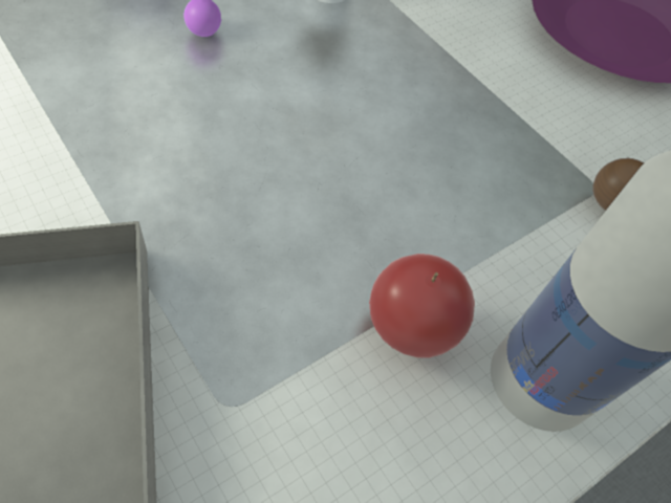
the ball at column 202, row 17 or the plate at column 637, row 36 farther away: plate
depth reading for the spot at pixel column 360, row 265 (metres): 0.554
distance from camera to the spot at pixel column 0, row 481 (metres): 0.417
the spot at pixel column 656, row 248 range from camera (metres): 0.308
